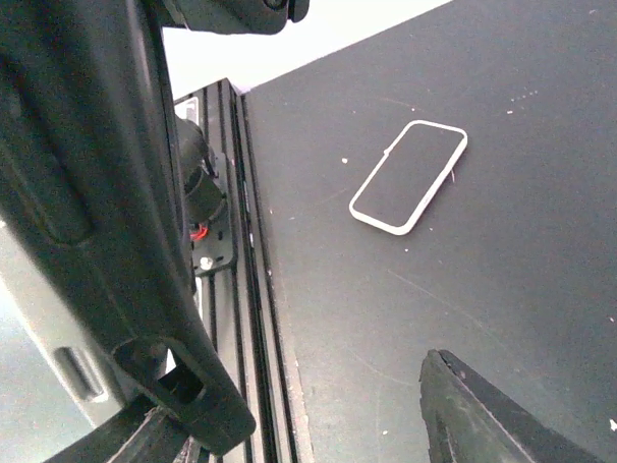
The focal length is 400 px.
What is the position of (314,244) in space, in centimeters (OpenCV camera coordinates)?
(0.6, 1.5, 45.5)

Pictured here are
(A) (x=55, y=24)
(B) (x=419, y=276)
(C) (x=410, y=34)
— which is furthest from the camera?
(C) (x=410, y=34)

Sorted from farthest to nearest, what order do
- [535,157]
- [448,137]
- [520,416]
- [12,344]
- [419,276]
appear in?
1. [12,344]
2. [448,137]
3. [535,157]
4. [419,276]
5. [520,416]

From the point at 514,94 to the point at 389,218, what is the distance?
227 millimetres

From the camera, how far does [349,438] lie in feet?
1.089

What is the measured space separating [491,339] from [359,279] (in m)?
0.134

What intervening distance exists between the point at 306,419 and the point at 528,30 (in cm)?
55.5

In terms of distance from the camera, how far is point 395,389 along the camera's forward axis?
0.341 m

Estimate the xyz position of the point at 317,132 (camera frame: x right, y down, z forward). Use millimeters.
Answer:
(12, -138, 560)

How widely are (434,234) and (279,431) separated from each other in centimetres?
24.2

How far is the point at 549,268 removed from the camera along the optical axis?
352 mm

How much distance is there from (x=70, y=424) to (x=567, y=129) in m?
0.628

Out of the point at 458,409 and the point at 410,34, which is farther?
the point at 410,34

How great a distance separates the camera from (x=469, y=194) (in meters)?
0.421

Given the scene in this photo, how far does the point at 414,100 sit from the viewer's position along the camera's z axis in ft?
1.735

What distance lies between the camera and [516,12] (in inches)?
21.87

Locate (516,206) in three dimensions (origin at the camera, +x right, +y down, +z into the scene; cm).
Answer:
(20.8, -2.5, 39.6)

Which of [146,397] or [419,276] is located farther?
[419,276]

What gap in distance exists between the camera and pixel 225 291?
18.07 inches

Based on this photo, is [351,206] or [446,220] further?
[351,206]

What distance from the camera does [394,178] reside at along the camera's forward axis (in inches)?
17.76

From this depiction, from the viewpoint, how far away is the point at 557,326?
32.5cm

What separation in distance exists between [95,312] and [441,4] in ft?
2.380
